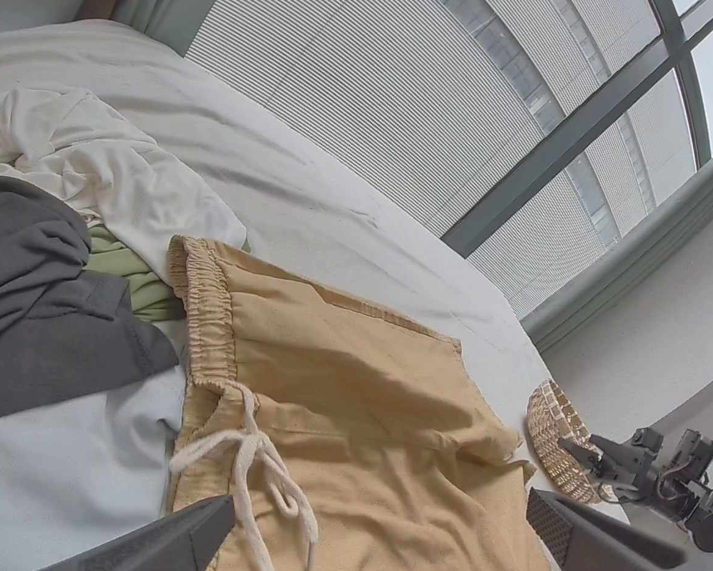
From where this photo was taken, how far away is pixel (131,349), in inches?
6.3 inches.
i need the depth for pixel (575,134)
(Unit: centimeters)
115.3 centimeters.
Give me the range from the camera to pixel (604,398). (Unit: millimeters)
1516 millimeters.
